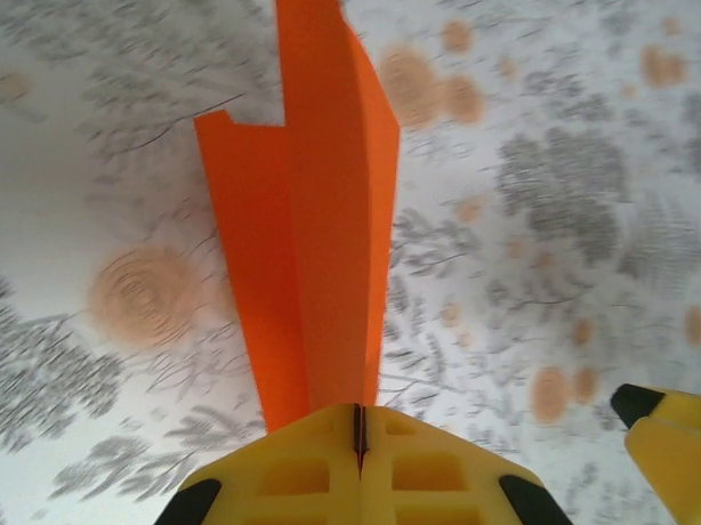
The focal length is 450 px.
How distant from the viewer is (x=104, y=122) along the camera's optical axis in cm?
17.2

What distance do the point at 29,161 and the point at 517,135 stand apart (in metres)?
0.268

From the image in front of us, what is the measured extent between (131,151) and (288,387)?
0.118 metres

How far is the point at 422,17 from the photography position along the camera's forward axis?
0.841 feet

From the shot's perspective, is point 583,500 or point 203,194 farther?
point 583,500

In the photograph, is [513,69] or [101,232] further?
[513,69]

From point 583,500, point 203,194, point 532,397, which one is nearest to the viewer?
point 203,194

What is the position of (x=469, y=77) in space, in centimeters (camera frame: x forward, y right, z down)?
(27.3, 7.3, -11.4)

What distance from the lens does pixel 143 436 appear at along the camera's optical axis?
0.175 meters

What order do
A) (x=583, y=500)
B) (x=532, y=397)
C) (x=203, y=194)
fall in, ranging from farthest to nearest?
(x=583, y=500), (x=532, y=397), (x=203, y=194)

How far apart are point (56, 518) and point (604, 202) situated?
0.381m

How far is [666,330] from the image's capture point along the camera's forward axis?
38.5 centimetres

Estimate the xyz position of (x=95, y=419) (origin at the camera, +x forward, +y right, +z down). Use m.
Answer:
(0.167, -0.097, 0.060)

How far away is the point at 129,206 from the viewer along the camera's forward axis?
175 millimetres

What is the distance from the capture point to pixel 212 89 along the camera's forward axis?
0.194 m

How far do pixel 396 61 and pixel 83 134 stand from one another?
161 millimetres

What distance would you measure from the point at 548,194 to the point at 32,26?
0.971ft

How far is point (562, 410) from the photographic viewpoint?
307 millimetres

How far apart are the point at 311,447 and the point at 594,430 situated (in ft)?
1.080

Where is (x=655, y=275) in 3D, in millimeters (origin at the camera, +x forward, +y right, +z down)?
(379, 263, 11)

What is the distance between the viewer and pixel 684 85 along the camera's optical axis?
0.416 m

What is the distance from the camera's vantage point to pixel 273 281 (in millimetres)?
194

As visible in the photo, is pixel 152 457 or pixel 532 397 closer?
pixel 152 457
